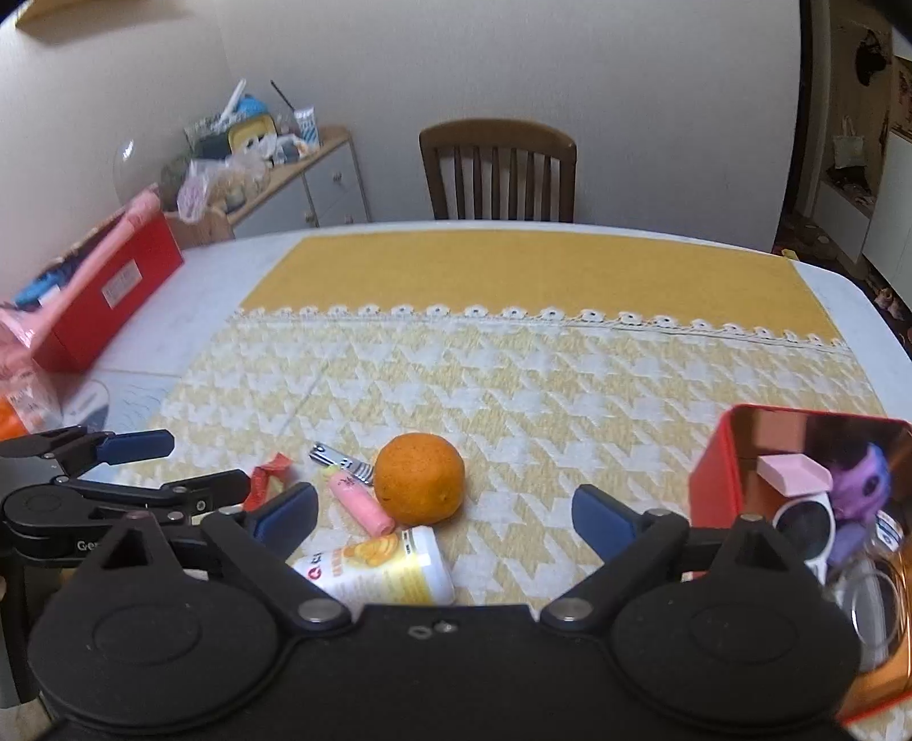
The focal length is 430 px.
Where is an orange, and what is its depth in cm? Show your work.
Location: (419, 472)
Opposite edges: (374, 479), (464, 479)
Size in pixels = 464 - 374 = 90 px
Real size ≈ 5.0 cm
Depth = focal length · real size / size in pixels = 430 · 5.0 / 90 = 23.9 cm
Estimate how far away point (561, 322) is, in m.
0.361
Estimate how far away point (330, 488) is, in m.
0.265
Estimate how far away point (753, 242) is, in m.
1.012
